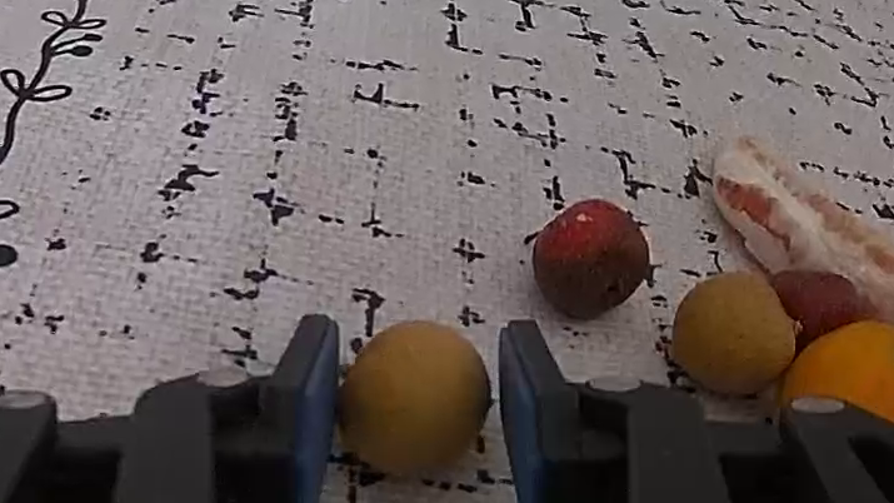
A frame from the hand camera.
camera depth of the dark red fruit at pixel [592, 255] (m) = 0.190
width (the dark red fruit at pixel [592, 255]) (m) = 0.025
the orange at pixel [875, 368] to the yellow fruit at pixel [730, 334] dist (m) = 0.031
